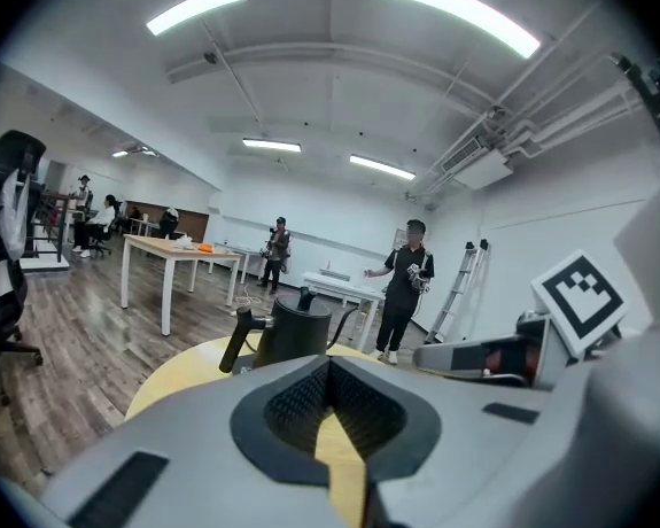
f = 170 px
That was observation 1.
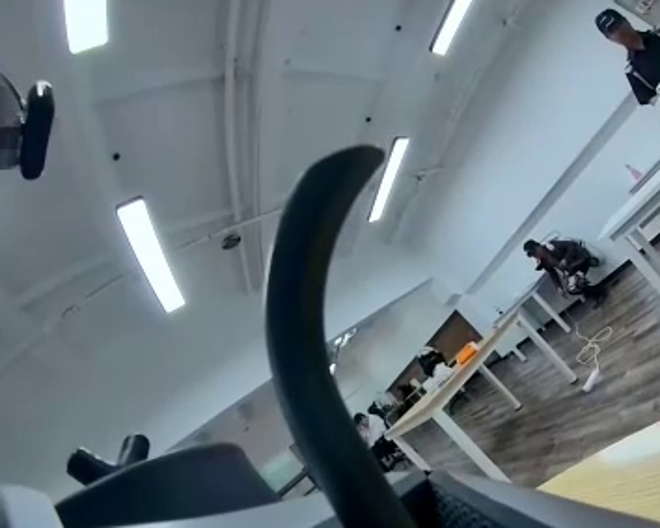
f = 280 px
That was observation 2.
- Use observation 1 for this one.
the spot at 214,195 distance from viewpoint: 4.3 m
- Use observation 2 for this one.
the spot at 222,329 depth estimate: 4.1 m
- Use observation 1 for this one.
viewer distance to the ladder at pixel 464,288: 2.5 m
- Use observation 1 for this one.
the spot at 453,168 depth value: 2.3 m
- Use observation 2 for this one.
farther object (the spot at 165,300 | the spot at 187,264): The spot at 187,264
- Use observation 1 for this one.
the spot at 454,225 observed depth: 3.3 m
